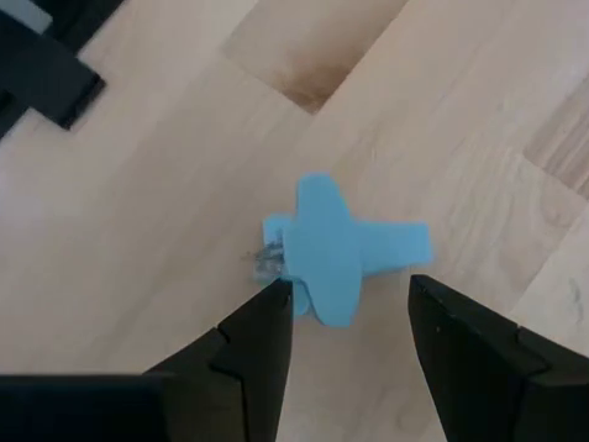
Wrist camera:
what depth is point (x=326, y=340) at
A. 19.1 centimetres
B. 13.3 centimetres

B

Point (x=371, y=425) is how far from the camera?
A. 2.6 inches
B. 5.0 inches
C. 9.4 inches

B

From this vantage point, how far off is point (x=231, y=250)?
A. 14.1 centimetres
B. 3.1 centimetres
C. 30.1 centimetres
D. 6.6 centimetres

A

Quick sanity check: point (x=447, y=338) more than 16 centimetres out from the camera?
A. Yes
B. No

B

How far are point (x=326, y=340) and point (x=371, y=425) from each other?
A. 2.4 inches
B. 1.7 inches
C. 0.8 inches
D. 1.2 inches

D

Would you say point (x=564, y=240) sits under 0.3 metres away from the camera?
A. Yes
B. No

A

